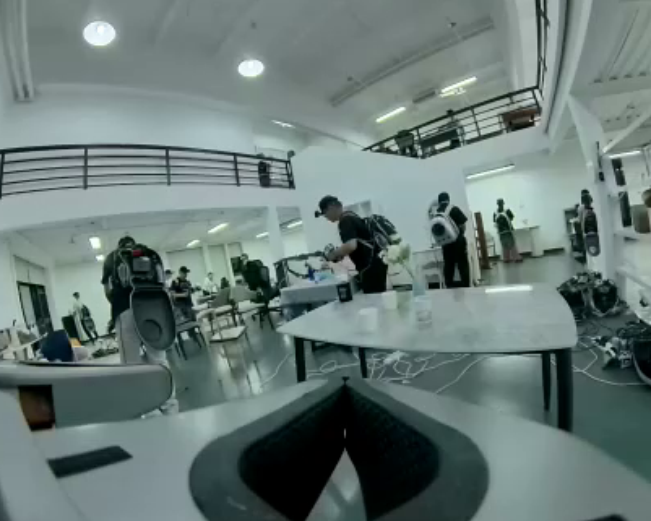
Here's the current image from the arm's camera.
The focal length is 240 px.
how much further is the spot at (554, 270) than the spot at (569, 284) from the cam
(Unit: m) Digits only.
1.15

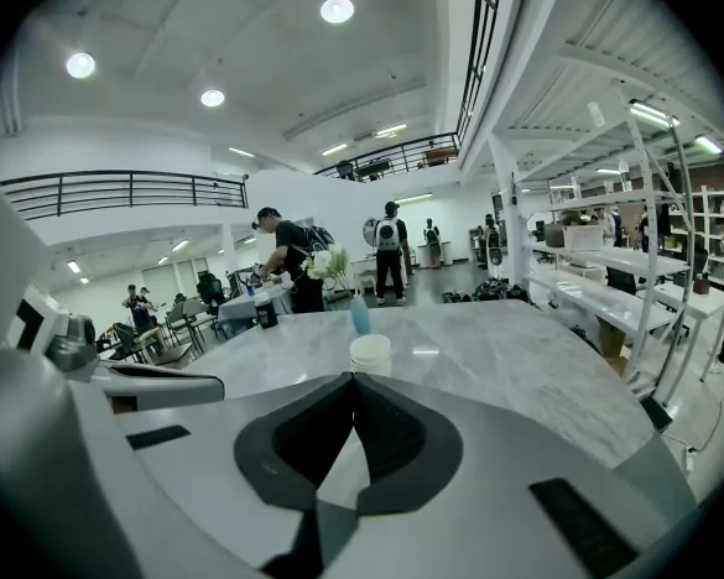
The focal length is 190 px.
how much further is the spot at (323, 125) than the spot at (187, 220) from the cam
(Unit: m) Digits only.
1.87

